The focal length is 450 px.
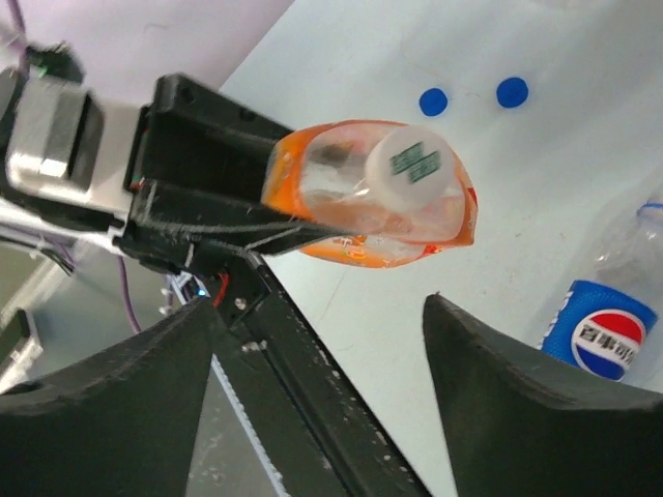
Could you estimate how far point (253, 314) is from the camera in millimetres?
546

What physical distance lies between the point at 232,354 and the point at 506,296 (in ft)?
1.051

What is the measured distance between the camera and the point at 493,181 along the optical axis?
452 mm

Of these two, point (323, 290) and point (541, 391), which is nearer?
point (541, 391)

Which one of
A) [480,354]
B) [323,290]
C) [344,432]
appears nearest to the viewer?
[480,354]

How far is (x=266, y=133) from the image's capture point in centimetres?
24.8

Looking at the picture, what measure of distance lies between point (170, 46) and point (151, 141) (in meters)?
0.550

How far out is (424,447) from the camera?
0.407m

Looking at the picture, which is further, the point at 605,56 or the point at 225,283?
the point at 225,283

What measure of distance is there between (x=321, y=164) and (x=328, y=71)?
0.466m

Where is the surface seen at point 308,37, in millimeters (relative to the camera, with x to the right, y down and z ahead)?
(-35, -312, 658)

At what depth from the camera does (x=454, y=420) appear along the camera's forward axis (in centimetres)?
11.4

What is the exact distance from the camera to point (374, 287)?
0.483m

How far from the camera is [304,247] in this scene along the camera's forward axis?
0.293 m

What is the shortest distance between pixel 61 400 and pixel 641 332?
1.212 ft

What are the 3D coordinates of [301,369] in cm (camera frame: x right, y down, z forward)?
(-3.3, 13.3, 49.1)

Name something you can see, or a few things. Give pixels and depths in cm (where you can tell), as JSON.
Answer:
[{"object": "orange-label bottle", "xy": [348, 242]}, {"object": "white cap", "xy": [409, 164], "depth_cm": 16.0}]

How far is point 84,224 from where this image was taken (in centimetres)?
32.4
